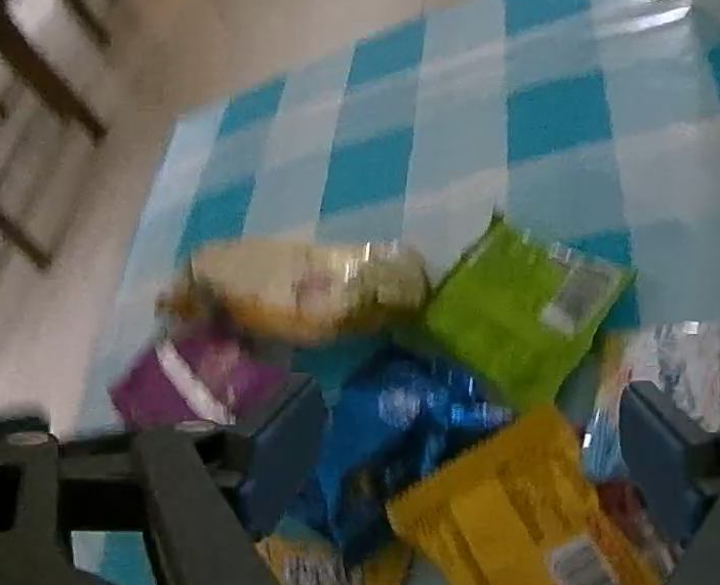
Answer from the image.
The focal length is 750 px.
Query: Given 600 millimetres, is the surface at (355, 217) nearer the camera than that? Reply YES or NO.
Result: YES.
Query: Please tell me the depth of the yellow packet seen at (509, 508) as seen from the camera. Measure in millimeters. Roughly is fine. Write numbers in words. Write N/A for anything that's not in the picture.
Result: Two hundred thirty-three millimetres.
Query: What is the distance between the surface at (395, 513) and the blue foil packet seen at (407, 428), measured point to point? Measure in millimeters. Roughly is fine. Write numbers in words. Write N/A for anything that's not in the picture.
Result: Thirty-one millimetres.
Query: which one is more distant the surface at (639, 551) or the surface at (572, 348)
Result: The surface at (572, 348).
